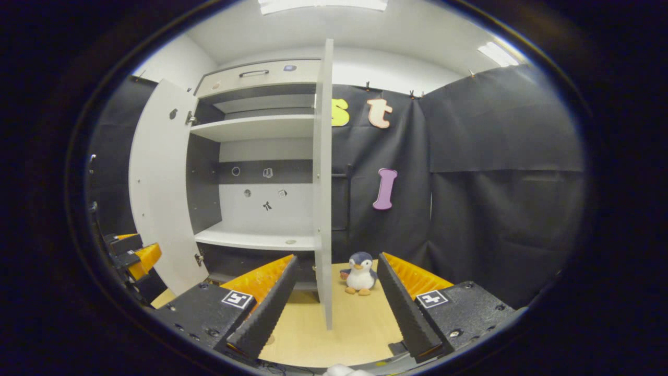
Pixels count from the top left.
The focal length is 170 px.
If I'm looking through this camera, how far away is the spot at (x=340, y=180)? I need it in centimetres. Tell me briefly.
Looking through the camera, the spot at (x=340, y=180) is about 101.8 centimeters away.
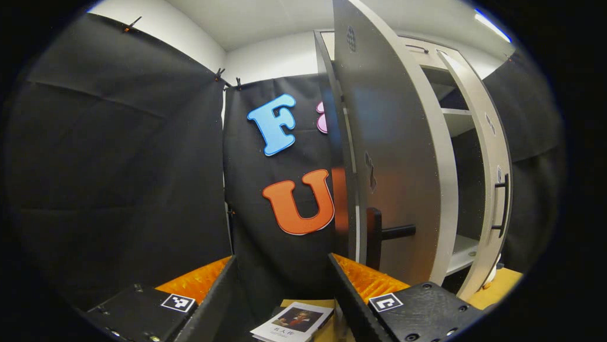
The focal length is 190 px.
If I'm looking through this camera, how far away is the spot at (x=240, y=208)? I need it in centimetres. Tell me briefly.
Looking through the camera, the spot at (x=240, y=208) is about 88.6 centimeters away.
